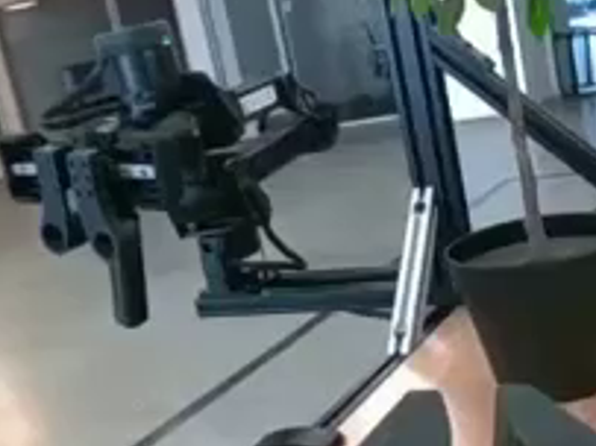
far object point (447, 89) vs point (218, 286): Point (218, 286).
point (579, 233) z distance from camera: 64.3 centimeters.
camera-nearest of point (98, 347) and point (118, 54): Point (118, 54).
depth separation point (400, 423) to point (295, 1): 524.9 centimeters.
